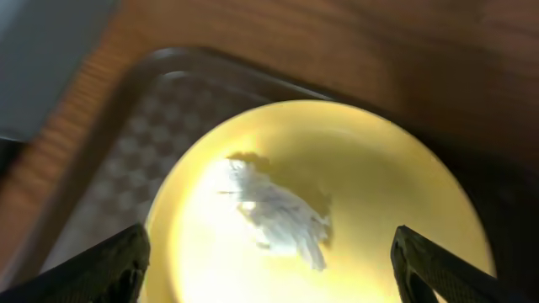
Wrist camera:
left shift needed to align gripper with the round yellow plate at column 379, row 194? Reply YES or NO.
NO
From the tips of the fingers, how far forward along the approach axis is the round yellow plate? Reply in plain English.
The round yellow plate is 6.5 centimeters ahead.
